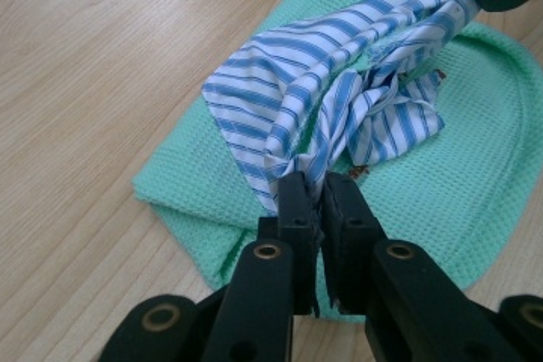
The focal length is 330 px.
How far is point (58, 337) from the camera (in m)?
0.129
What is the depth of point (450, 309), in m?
0.053
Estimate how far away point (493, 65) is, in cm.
16.8
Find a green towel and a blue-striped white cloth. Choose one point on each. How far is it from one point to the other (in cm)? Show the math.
Green towel: pixel (447, 195), depth ~ 14.3 cm
Blue-striped white cloth: pixel (311, 97), depth ~ 11.7 cm
Gap in the image plane ~ 7.2 cm
Depth gap = 14.3 - 11.7 = 2.6 cm
Distance = sqrt(gap in the image plane**2 + depth gap**2) = sqrt(7.2**2 + 2.6**2) = 7.7 cm
